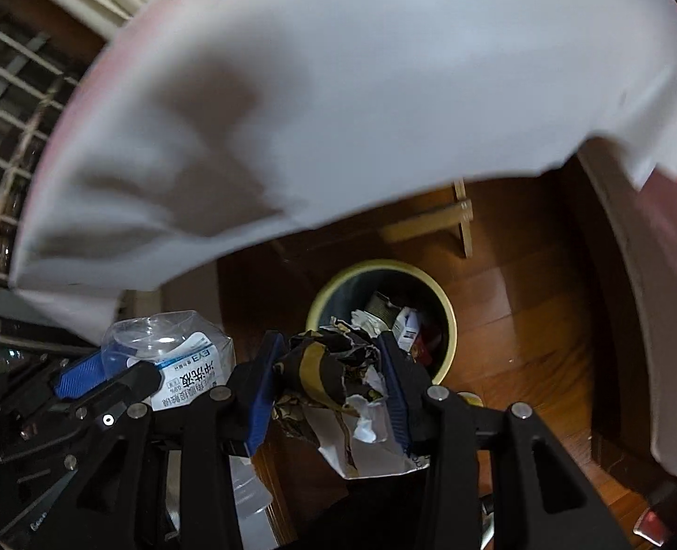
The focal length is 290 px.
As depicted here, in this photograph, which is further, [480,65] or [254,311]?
[254,311]

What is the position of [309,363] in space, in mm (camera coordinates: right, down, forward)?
(-10, 31, 97)

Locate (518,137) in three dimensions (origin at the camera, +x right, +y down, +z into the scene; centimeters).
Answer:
(9.0, -6.7, 11.1)

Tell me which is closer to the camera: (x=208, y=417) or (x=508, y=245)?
(x=208, y=417)

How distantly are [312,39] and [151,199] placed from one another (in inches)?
4.36

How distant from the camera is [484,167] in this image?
5.43 inches

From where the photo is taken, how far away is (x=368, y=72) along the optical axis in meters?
0.076

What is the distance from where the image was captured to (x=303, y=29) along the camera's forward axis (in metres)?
0.059

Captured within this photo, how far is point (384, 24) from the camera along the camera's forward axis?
0.058 meters

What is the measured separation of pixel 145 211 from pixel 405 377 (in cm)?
15.0

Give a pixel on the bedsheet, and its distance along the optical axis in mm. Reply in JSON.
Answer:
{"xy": [339, 108], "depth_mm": 92}

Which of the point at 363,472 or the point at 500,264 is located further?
the point at 500,264

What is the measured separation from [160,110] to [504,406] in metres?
0.741

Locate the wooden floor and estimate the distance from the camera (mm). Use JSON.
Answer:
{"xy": [517, 295], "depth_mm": 569}

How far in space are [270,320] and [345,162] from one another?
704 mm

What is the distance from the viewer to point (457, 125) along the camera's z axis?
105mm

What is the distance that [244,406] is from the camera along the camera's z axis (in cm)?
7.4

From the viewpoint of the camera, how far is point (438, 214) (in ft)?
1.701

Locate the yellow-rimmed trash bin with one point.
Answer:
(449, 323)

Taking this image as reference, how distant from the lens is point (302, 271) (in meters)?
0.631
